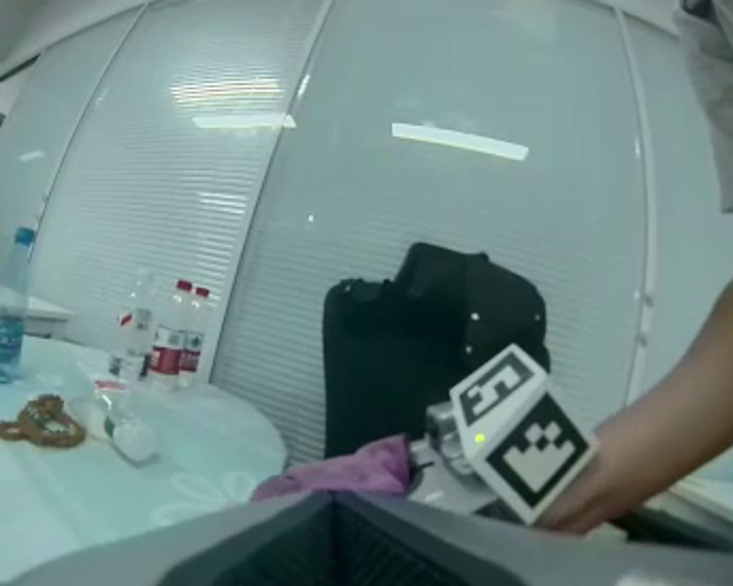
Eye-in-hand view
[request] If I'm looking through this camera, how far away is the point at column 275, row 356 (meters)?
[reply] 0.83 m
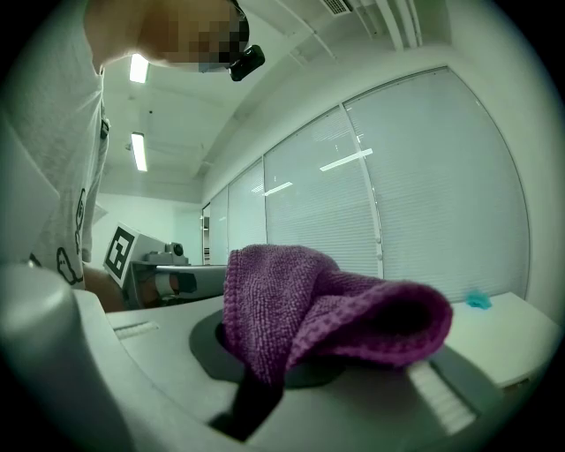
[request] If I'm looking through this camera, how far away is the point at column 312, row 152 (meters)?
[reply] 1.19 m
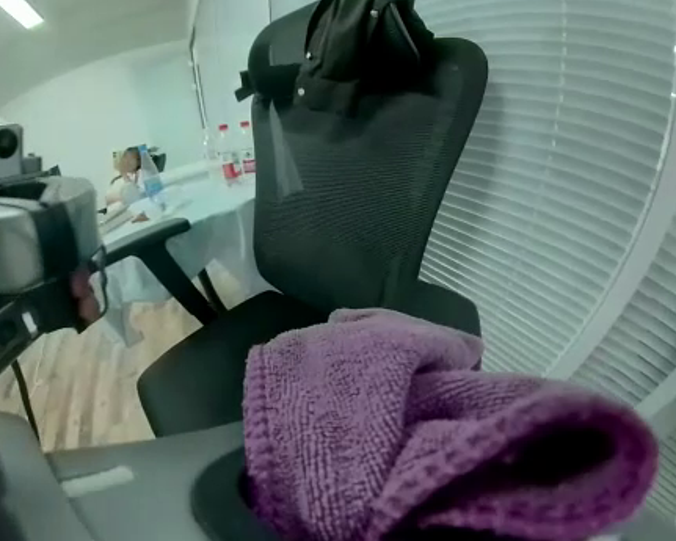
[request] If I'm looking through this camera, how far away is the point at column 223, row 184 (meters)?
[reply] 0.86 m
